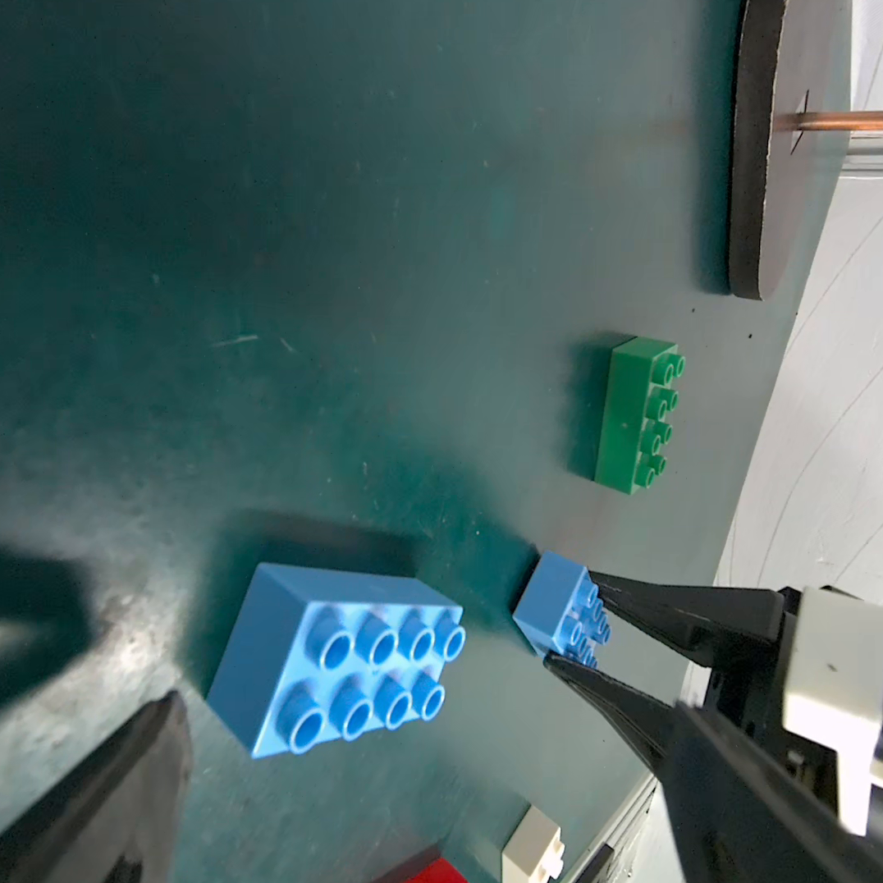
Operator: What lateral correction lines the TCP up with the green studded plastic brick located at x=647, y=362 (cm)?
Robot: Probably 9.1 centimetres right.
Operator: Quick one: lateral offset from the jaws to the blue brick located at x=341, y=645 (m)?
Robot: Maybe 0.019 metres left.
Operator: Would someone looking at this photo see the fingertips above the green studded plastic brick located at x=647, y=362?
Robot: No.
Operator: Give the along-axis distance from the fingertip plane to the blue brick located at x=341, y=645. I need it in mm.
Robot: Roughly 24 millimetres.
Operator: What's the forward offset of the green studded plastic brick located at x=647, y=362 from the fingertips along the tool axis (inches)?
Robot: Roughly 6.1 inches.
